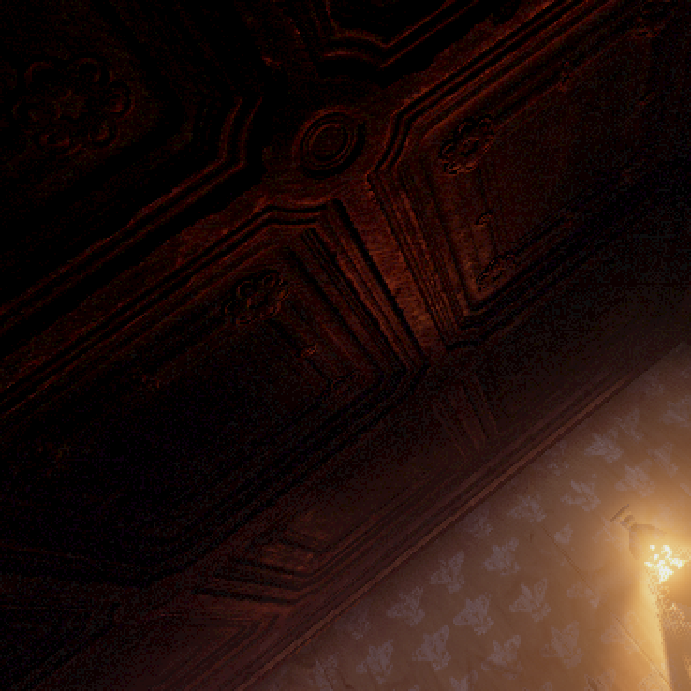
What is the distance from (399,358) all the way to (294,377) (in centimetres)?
60

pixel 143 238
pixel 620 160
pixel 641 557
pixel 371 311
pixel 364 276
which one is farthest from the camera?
pixel 641 557

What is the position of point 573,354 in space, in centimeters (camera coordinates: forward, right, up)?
(431, 166, -5)

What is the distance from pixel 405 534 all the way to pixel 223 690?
5.93 ft

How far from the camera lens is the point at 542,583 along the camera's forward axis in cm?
468

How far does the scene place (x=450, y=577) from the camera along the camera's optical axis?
4.91 meters

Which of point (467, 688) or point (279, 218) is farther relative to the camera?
point (467, 688)

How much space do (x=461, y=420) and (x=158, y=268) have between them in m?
2.70

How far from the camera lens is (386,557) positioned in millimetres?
5072

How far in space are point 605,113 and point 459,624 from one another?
12.8 ft

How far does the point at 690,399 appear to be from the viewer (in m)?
4.79

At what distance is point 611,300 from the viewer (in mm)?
3930

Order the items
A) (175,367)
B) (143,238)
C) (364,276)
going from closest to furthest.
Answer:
(143,238), (175,367), (364,276)

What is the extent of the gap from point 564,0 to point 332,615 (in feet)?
15.1

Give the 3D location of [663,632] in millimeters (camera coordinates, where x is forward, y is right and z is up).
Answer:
(4321, 2207, -1938)

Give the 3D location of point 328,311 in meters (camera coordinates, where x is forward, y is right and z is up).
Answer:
(2.32, -0.06, 0.14)

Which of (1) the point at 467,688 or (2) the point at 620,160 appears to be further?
(1) the point at 467,688

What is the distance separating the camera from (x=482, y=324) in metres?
3.13

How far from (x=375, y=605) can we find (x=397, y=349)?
2.96m

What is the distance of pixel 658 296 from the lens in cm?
443

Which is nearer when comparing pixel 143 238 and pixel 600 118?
pixel 143 238

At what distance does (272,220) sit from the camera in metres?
1.81

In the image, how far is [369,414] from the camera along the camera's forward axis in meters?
3.18
